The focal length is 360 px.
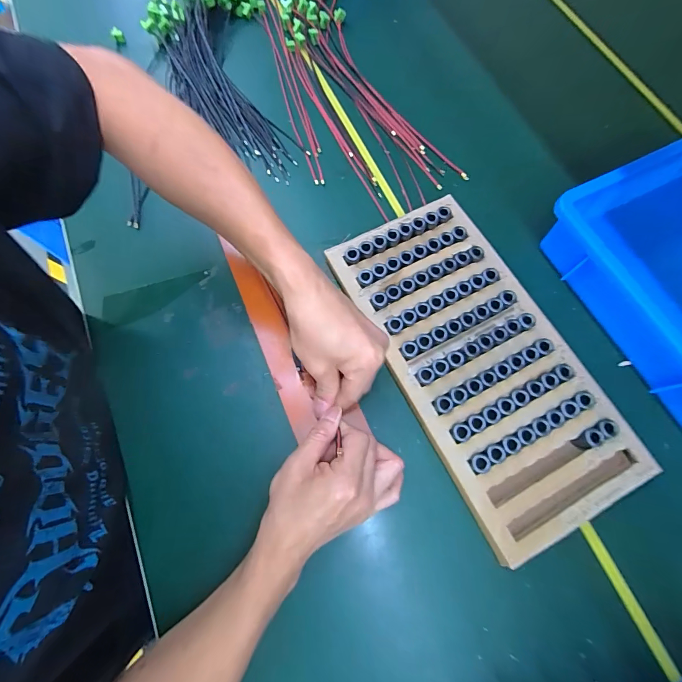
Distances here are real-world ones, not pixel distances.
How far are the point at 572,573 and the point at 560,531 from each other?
1.89 inches

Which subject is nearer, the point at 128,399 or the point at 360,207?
the point at 128,399

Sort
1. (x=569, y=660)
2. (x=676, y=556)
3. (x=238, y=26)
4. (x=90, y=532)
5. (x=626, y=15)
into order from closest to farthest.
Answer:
(x=90, y=532)
(x=569, y=660)
(x=676, y=556)
(x=238, y=26)
(x=626, y=15)

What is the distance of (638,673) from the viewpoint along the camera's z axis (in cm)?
30.2

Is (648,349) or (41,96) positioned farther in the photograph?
(648,349)

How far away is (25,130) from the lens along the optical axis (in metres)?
0.24

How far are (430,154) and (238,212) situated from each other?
0.33m

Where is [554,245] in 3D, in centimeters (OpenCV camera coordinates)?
(24.3, -10.9, 41.3)

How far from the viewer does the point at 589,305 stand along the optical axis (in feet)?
1.35

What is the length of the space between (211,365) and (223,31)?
21.34 inches

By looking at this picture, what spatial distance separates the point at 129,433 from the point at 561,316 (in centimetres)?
50.7

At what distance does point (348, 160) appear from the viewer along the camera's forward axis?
487mm

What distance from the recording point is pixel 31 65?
0.784ft

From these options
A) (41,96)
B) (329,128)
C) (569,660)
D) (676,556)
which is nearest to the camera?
(41,96)

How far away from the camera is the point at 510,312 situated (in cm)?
39.4

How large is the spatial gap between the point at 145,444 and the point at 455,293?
0.37 metres

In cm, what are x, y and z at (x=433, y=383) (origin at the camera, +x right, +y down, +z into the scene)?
(9.4, 4.3, 36.9)

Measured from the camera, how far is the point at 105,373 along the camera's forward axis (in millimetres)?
392

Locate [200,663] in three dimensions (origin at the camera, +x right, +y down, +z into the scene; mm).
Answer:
(-103, 237, 265)

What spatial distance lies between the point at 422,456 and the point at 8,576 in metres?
0.32

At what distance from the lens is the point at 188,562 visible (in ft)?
1.12

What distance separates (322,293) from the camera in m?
0.30
